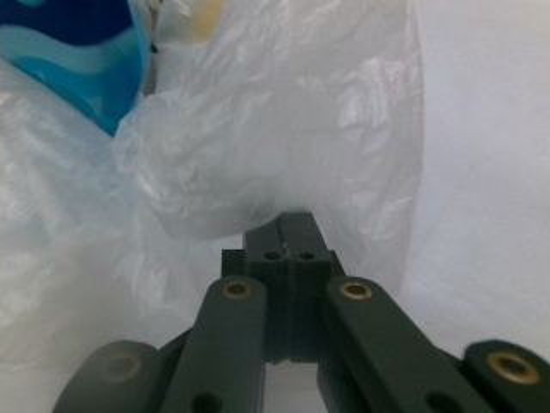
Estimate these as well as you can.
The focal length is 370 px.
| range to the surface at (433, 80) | 0.192 m |
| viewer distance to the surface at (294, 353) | 0.080 m |
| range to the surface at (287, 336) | 0.080 m |
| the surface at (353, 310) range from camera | 0.066 m |
